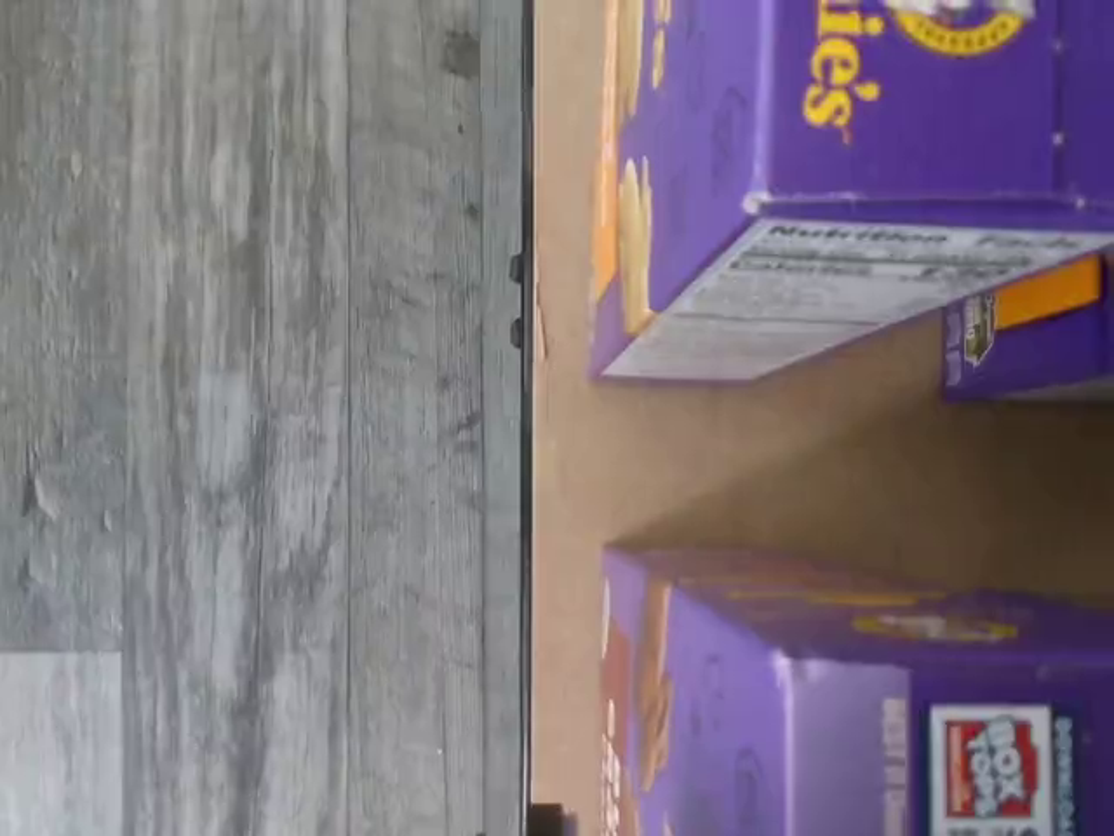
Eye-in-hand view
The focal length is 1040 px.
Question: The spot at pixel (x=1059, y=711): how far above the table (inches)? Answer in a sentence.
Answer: Its height is 7.8 inches.

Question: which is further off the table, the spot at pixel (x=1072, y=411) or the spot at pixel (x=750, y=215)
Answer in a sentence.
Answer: The spot at pixel (x=750, y=215) is higher.

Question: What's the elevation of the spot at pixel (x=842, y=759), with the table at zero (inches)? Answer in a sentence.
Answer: It's 7.8 inches up.

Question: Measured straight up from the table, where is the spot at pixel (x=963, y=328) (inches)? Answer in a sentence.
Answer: It's 0.7 inches up.

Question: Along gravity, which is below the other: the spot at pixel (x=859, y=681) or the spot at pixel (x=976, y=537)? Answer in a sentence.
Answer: The spot at pixel (x=976, y=537) is lower.

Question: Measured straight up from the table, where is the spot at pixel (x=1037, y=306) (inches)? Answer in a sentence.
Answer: Its height is 2.2 inches.

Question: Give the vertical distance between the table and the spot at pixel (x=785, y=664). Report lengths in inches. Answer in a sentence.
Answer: It's 7.6 inches up.

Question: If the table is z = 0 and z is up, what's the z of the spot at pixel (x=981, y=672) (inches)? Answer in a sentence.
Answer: Its height is 7.8 inches.

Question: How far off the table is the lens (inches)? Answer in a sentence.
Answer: It's 12.2 inches up.

